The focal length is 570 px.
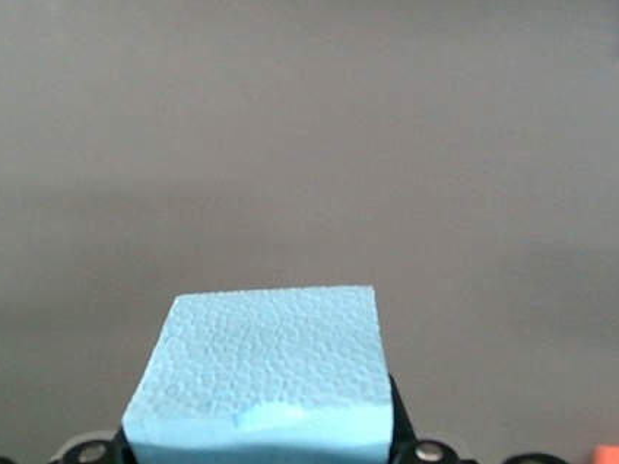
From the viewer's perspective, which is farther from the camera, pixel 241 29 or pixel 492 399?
pixel 492 399

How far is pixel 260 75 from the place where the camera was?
1.475ft

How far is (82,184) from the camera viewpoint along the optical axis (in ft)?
1.608

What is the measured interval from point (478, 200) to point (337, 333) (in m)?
0.347

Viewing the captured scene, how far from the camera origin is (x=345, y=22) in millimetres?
432

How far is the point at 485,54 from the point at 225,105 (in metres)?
0.209

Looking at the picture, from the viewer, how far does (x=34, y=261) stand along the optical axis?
0.517 m

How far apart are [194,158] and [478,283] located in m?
0.263

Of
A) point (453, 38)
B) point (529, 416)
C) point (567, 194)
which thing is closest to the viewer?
point (453, 38)

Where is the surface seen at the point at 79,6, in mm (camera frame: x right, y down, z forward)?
(-186, -183, 445)

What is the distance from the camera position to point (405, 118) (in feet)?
1.477

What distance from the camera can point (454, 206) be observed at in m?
0.468

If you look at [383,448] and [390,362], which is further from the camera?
[390,362]

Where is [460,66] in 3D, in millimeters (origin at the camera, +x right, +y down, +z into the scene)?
(117, -129, 435)

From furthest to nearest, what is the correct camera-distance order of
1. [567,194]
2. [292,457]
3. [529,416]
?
1. [529,416]
2. [567,194]
3. [292,457]

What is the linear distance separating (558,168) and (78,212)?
0.409 meters

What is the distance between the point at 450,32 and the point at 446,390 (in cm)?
30.9

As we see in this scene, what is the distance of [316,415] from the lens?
0.119 metres

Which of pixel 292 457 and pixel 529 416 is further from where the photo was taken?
pixel 529 416

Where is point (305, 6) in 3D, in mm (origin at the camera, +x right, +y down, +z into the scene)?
(-3, -175, 431)

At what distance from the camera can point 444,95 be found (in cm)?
44.2

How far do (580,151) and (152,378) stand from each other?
16.25 inches

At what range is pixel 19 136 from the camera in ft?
1.581
